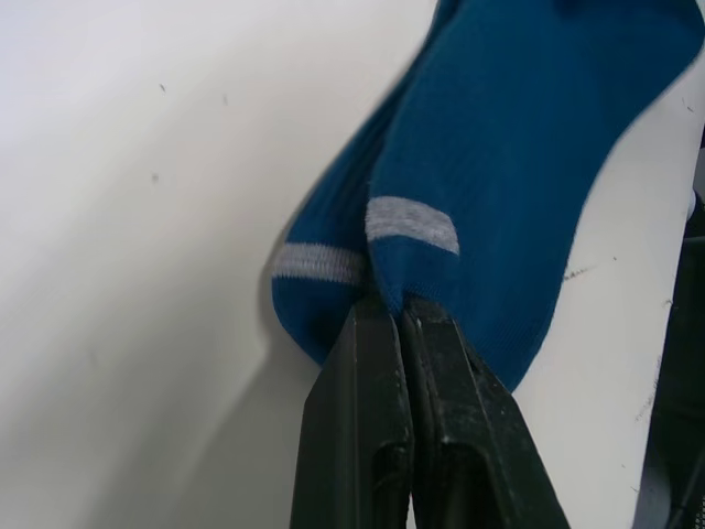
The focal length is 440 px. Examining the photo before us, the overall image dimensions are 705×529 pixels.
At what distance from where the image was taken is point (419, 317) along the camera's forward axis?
7.6 centimetres

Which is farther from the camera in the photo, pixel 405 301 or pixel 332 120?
pixel 332 120

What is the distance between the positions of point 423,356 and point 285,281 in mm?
40

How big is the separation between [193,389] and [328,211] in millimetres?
50

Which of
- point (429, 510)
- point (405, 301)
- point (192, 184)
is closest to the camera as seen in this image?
point (429, 510)

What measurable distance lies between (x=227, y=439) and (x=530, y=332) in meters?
0.085

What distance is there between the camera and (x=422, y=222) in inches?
4.01

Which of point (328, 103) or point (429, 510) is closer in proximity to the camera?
point (429, 510)

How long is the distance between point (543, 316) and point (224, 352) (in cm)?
9.0

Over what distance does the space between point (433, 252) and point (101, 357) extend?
0.250ft

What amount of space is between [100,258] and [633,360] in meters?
0.166

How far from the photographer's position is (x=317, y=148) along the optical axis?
0.125 m

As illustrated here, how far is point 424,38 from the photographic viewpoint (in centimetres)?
15.7

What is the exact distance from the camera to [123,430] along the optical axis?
0.292ft

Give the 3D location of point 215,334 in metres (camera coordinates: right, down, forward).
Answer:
(-0.032, 0.017, 0.102)

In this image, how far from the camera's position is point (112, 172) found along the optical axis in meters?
0.103

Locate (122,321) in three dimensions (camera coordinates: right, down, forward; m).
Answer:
(-0.051, 0.013, 0.095)

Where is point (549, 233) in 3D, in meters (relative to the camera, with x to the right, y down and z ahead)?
(0.063, -0.010, 0.138)

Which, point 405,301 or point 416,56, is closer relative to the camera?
point 405,301

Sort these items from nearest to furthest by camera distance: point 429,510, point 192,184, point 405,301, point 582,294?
point 429,510
point 405,301
point 192,184
point 582,294

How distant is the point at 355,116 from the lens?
13.4 centimetres

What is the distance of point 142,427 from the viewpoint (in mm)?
90

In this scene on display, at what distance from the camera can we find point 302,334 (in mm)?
95
